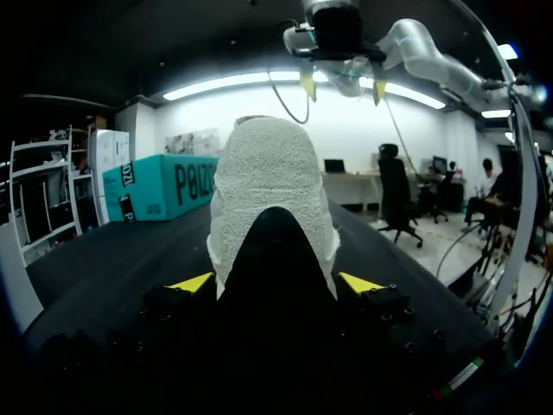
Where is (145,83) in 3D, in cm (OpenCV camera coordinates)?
(-262.8, -257.3, 222.1)

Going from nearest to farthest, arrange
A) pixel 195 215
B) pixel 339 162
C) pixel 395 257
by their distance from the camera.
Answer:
pixel 395 257 < pixel 195 215 < pixel 339 162

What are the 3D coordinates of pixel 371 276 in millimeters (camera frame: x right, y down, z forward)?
(87, 59, 146)

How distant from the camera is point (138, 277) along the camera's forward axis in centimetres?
15.0

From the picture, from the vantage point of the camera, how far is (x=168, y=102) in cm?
286.8

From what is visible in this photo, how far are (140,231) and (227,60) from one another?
3473mm

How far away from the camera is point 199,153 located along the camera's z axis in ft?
9.215

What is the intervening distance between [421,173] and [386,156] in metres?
2.436

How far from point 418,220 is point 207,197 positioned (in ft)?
10.347

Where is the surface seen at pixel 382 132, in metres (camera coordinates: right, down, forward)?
(2.028, -1.534, 2.861)

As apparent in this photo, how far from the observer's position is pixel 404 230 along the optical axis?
172.6 cm

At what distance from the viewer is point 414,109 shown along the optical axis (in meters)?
2.706

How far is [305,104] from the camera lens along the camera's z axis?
2841mm

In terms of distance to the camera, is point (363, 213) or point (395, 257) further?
point (363, 213)

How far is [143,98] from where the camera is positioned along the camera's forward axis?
235.6cm

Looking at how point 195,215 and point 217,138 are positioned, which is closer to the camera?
point 195,215

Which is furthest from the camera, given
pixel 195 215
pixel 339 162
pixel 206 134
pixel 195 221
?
pixel 206 134

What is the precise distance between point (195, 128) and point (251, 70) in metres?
1.523

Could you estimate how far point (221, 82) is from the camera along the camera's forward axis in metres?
2.415

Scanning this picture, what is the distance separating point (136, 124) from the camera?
2407 mm

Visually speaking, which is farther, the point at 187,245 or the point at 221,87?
the point at 221,87

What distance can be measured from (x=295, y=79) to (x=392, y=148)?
208.7 cm

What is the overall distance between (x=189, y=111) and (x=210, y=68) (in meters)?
0.978
